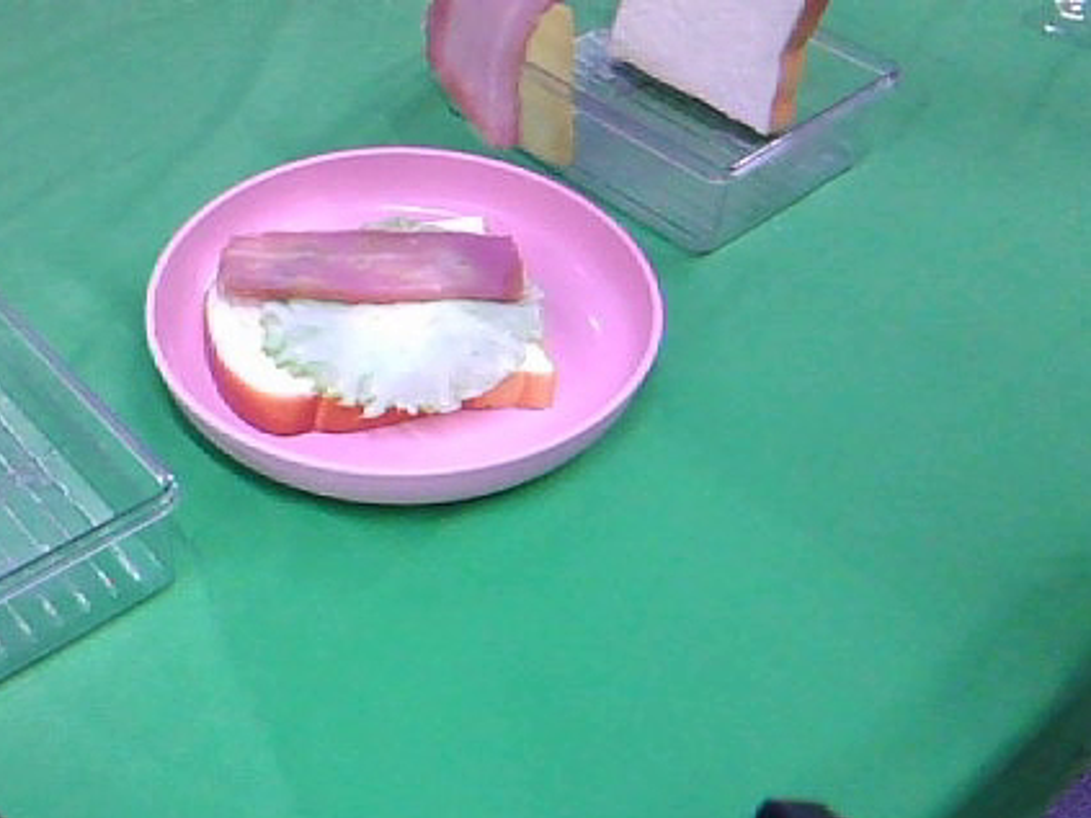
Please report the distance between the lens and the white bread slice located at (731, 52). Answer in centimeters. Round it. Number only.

64

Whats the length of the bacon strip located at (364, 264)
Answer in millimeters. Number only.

126

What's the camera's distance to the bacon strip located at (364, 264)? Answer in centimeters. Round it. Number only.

53

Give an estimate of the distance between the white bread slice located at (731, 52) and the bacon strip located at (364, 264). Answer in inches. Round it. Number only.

10

